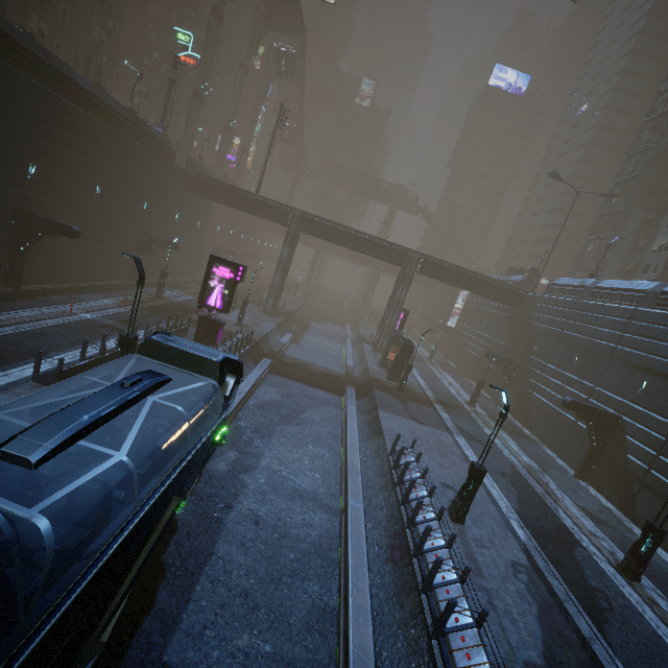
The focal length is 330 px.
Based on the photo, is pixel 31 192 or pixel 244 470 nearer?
pixel 244 470

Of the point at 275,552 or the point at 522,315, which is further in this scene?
the point at 522,315

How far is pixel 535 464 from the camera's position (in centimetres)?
2208

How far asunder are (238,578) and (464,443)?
1655cm

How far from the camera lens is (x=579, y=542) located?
49.0 feet

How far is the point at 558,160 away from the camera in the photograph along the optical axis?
68188 mm

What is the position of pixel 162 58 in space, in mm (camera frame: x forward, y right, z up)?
(42094, -21639, 34662)

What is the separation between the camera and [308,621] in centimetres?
888

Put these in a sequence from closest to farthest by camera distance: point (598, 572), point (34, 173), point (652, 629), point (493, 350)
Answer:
point (652, 629)
point (598, 572)
point (34, 173)
point (493, 350)

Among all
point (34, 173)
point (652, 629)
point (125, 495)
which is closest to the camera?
point (125, 495)

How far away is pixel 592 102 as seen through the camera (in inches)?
2494

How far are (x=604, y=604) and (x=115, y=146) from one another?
1489 inches

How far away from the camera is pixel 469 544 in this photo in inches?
484

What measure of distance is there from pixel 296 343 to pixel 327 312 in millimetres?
29972

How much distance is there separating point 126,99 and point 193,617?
184ft

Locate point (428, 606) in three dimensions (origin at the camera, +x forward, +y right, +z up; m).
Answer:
(9.19, 2.60, -7.51)

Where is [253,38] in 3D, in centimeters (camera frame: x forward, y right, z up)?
(4866, -1178, 4311)

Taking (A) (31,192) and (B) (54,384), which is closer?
(B) (54,384)

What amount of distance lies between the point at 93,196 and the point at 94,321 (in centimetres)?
1152

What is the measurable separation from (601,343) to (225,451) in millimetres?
26803

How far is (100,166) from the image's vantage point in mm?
24672

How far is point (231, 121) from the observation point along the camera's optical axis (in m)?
51.2

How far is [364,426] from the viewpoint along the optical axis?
2089 centimetres
